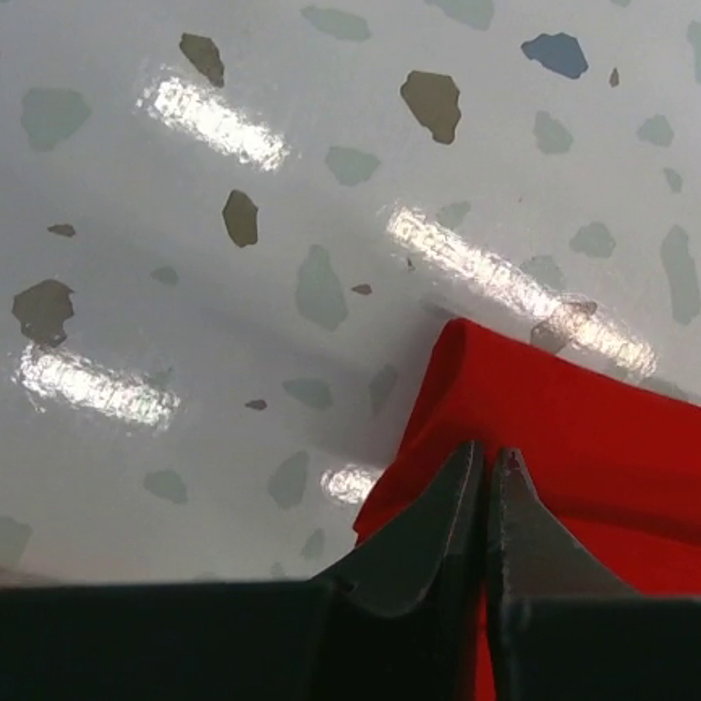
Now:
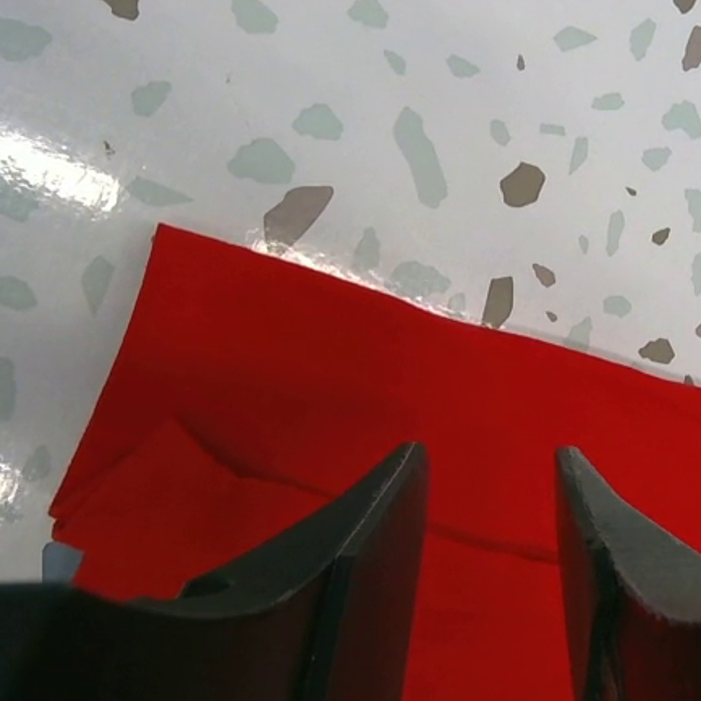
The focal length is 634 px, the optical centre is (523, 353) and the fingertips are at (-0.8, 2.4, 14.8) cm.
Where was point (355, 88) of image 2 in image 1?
[632, 206]
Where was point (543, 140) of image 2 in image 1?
out of view
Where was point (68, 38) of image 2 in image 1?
[394, 163]
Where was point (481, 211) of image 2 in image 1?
out of view
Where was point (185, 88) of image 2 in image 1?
[482, 208]
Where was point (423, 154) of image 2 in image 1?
[684, 272]
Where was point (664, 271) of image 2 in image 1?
out of view
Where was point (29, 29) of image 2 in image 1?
[363, 156]
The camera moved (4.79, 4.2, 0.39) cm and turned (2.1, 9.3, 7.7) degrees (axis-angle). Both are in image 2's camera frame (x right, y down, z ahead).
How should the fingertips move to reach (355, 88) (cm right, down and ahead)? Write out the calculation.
In image 1: (632, 206)
Lens distortion: small
Corrected for the turn = (632, 206) rotated by (-2.1, -9.3, -7.7) degrees = (509, 226)
Disparity in x = 509 - 355 = 154 px
Pixels from centre = 509 - 523 = -14 px
Depth = (focal length * move right - pixels from centre * move ahead) / disparity = (634 * 4.79 - (-14) * 0.39) / 154 = (3036.86 - (-5.46)) / 154 = 3042.32 / 154 = 19.8 cm
Right of the camera = (x - centre x) * depth / focal length = (355 - 523) * 19.8 / 634 = -5.2 cm
Down from the camera = (y - centre y) * depth / focal length = (88 - 353) * 19.8 / 634 = -8.3 cm
From the fingertips = (right, down, depth) - fingertips = (-5.2, -8.3, 19.8) - (-0.8, 2.4, 14.8) = (-4.4, -10.7, 5.0) cm
Would closing now pinch that exact spot? no
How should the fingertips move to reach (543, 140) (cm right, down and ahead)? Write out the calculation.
In image 1: out of view, so can't triangulate
Depth ≈ 22.8 cm
Right of the camera = (x - centre x) * depth / focal length = (543 - 523) * 22.8 / 634 = 0.7 cm
Down from the camera = (y - centre y) * depth / focal length = (140 - 353) * 22.8 / 634 = -7.7 cm
From the fingertips = (right, down, depth) - fingertips = (0.7, -7.7, 22.8) - (-0.8, 2.4, 14.8) = (1.5, -10.1, 8.0) cm
Would closing now pinch that exact spot? no
